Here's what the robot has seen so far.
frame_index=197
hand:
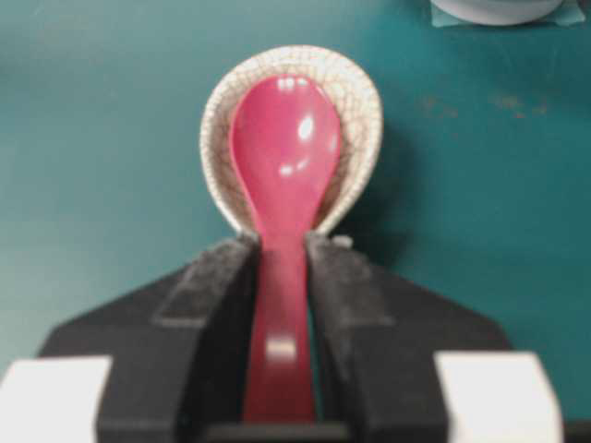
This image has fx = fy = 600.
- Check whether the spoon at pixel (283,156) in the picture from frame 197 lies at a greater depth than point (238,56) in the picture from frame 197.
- no
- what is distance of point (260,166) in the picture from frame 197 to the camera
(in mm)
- 200 millimeters, roughly.
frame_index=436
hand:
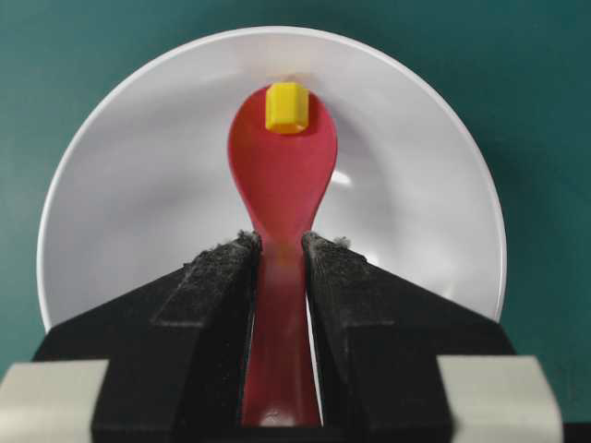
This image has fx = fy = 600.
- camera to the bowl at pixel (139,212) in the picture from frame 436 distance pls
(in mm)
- Maybe 233 millimeters.
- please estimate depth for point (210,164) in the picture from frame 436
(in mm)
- Approximately 246 millimeters.
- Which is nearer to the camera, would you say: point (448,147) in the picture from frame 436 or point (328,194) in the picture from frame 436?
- point (448,147) in the picture from frame 436
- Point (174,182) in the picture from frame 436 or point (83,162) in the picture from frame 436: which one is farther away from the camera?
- Point (174,182) in the picture from frame 436 is further away.
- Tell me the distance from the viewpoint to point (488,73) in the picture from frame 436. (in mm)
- Looks like 269 millimeters.
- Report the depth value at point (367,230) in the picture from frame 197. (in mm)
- I'd say 212 millimeters.
